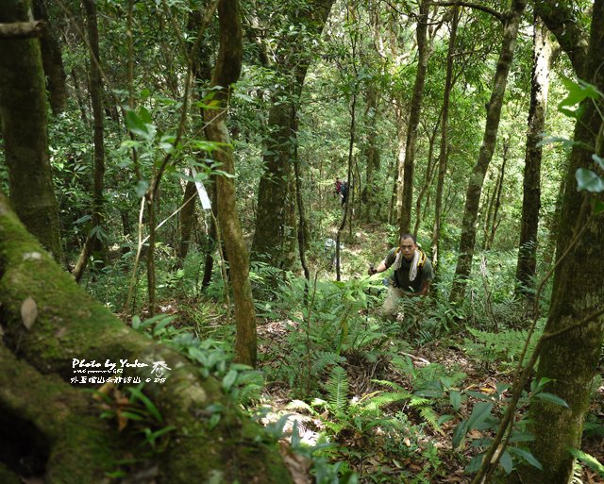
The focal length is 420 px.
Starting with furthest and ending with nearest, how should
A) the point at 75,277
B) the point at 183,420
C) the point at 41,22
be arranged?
the point at 75,277, the point at 41,22, the point at 183,420

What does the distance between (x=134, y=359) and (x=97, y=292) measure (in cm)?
511

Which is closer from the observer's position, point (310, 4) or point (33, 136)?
point (33, 136)

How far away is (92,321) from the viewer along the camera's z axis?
1632 millimetres

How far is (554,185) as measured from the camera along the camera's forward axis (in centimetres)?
2012

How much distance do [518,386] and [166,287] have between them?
5784 millimetres

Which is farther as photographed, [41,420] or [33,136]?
[33,136]

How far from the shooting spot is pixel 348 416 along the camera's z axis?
3.72 m

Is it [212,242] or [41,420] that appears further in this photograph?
[212,242]

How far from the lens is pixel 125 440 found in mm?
1343

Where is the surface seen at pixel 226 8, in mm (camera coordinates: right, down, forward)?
(-534, -1645, 2959)

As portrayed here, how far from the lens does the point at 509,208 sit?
1853cm

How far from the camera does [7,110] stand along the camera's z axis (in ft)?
8.43

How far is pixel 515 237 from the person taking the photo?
21.1 m

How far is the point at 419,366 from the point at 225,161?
3.55 meters

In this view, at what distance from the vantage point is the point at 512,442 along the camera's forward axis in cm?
272

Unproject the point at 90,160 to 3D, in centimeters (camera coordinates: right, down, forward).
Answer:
(-344, -132, 684)

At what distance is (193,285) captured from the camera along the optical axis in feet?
23.9

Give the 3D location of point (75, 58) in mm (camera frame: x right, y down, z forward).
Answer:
(-4906, -3995, 9141)

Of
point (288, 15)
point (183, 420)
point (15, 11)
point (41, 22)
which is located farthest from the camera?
point (288, 15)

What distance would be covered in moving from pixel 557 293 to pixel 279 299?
16.5ft

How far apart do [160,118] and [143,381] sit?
23.5 feet

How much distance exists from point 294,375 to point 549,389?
253 cm
